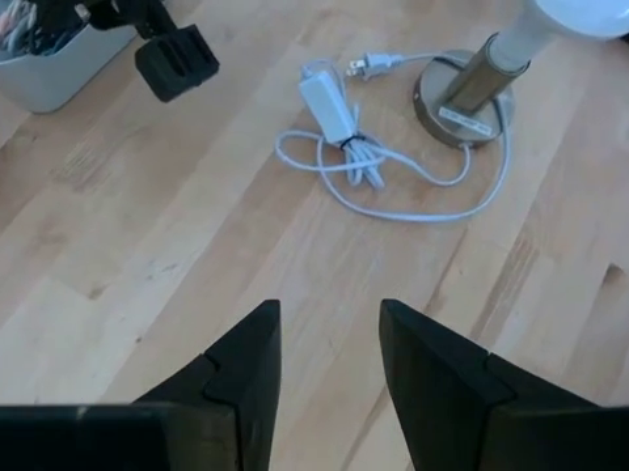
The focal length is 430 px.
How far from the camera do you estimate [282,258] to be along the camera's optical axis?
361 millimetres

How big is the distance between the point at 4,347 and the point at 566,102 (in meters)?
0.567

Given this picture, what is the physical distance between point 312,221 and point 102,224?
0.575 ft

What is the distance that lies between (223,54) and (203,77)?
0.487 ft

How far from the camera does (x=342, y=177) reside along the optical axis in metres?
0.387

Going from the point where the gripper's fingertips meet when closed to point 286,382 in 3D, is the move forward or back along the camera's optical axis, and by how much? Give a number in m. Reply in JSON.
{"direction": "forward", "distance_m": 0.229}

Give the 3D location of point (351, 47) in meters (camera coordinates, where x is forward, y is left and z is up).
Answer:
(0.422, -0.036, 0.185)

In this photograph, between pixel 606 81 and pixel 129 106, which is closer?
pixel 129 106

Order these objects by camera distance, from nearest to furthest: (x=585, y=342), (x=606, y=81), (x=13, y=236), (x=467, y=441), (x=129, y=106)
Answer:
(x=467, y=441), (x=13, y=236), (x=129, y=106), (x=585, y=342), (x=606, y=81)

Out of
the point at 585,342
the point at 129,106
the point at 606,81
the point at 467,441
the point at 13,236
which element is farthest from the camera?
the point at 606,81

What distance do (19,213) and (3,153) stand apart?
54 millimetres

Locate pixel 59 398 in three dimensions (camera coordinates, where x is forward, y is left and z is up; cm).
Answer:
(30.3, 19.1, -12.2)

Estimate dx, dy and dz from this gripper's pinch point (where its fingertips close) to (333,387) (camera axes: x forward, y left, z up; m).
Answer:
(0.236, -0.012, -0.104)

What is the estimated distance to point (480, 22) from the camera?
1.508ft

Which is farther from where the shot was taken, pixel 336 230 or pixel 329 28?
pixel 329 28

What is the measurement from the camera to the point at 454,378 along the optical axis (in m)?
0.068

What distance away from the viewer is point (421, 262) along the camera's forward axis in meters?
0.385

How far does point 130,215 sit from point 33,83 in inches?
4.74

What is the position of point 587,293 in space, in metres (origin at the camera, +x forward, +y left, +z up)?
(0.411, -0.256, -0.055)

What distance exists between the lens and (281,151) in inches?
15.00

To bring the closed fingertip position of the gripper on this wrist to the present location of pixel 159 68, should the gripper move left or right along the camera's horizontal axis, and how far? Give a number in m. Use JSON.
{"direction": "left", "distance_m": 0.094}

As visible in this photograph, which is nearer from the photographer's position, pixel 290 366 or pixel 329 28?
pixel 290 366

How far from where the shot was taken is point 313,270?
364 mm

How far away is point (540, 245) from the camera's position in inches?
16.24

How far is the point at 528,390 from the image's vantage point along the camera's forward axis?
63mm

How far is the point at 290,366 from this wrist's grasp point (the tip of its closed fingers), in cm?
24.9

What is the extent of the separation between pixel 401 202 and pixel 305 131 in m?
0.109
